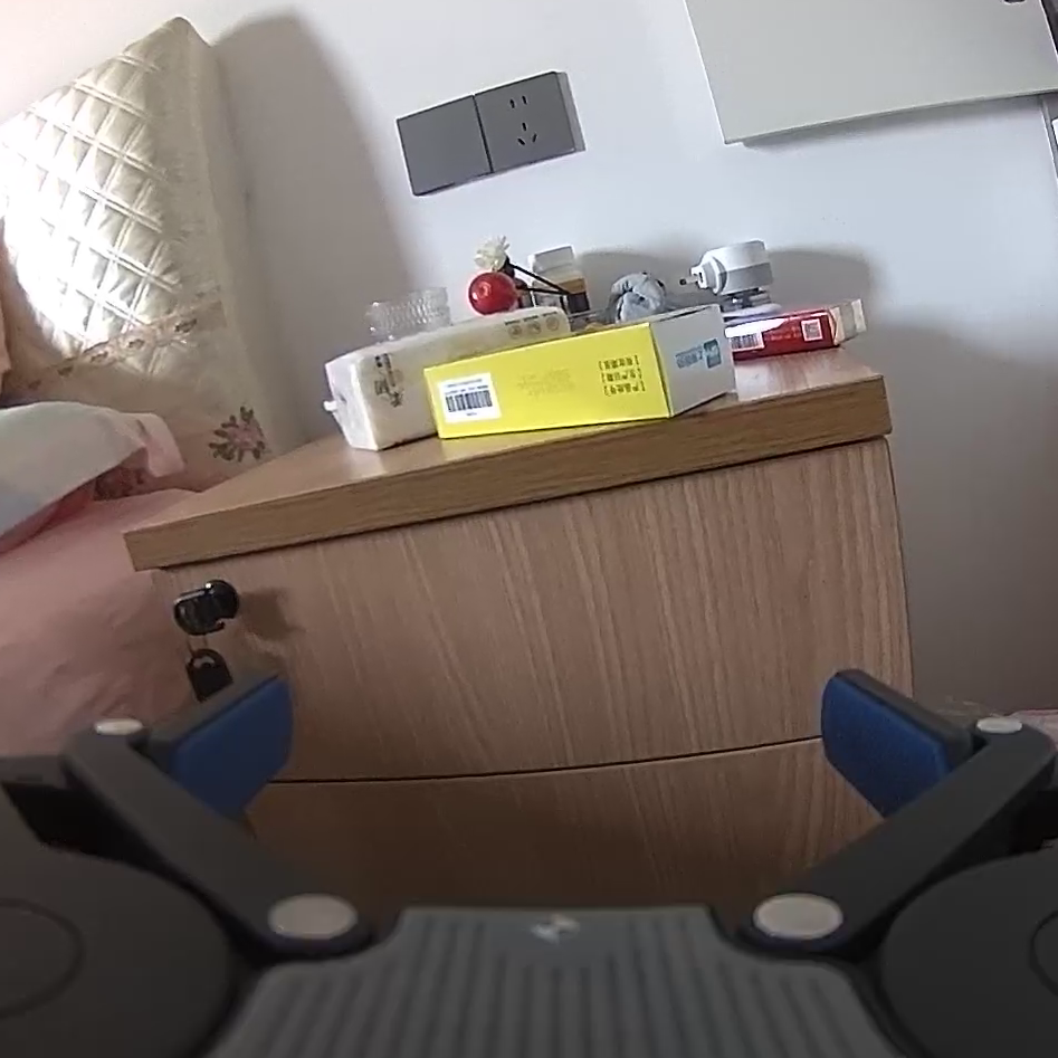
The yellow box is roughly 4.0 centimeters across.
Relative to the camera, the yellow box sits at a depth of 33.6 centimeters.
